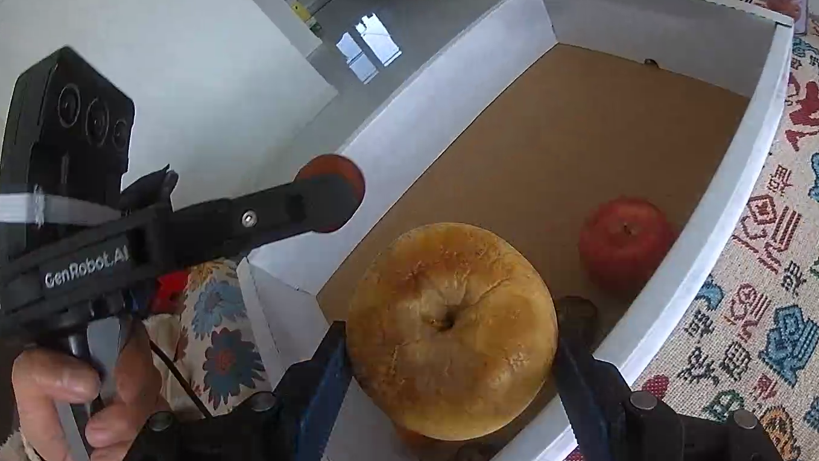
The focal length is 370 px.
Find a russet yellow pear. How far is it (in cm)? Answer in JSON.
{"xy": [452, 331], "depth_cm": 9.2}
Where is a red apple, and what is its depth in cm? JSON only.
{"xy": [625, 242], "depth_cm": 21.4}
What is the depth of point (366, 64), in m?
2.187
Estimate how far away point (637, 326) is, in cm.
14.6
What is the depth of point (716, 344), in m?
0.197
